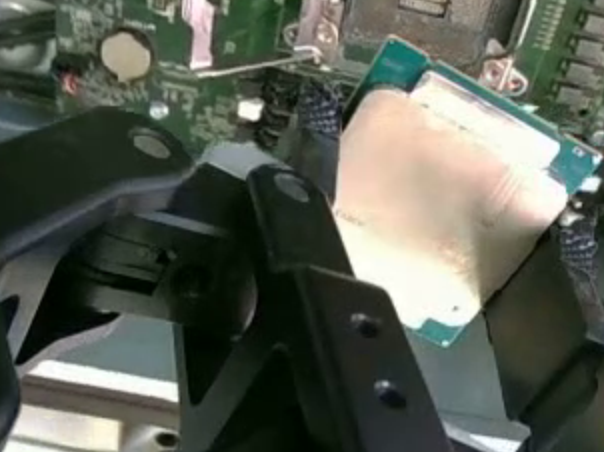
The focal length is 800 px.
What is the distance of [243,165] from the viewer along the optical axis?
4.85 inches

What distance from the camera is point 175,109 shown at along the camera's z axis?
0.351 meters

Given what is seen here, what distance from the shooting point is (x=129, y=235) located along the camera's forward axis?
0.332ft

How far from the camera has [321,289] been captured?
8.8 cm

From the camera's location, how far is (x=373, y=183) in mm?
143

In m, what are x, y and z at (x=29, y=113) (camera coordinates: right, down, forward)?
(-0.120, -0.050, 0.365)

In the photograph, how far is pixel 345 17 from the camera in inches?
12.47

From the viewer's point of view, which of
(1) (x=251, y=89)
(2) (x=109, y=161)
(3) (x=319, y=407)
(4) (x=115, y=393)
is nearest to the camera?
(3) (x=319, y=407)

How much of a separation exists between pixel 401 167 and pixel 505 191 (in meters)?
0.020

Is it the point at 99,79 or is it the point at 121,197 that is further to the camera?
the point at 99,79

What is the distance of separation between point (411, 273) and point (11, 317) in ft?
0.274

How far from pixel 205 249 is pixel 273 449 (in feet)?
0.121

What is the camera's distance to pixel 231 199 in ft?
0.373

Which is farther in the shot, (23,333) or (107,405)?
(107,405)

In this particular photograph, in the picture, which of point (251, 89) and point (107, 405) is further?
point (251, 89)

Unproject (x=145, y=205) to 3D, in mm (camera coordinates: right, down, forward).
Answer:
(-19, -3, 100)

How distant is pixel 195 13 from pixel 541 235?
0.535 ft

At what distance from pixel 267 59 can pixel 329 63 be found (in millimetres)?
26

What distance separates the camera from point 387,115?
136 mm

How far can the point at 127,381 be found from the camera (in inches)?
9.17

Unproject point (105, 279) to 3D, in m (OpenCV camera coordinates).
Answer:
(-0.025, 0.007, 0.104)

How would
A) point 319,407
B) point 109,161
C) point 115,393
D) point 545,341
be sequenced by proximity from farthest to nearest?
point 115,393 > point 545,341 > point 109,161 > point 319,407
